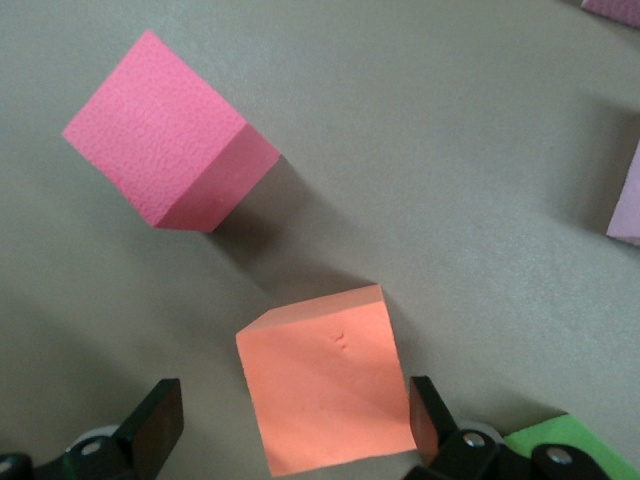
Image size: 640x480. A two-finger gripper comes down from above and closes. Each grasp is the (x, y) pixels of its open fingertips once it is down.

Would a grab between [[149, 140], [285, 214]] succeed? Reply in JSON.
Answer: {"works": false, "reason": "finger_hits_object"}

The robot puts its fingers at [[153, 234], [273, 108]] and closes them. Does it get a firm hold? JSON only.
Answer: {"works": true}

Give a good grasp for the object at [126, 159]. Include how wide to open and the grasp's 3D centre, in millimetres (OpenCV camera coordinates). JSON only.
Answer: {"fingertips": [[168, 236], [202, 56]], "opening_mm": 90, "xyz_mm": [-67, -47, 189]}

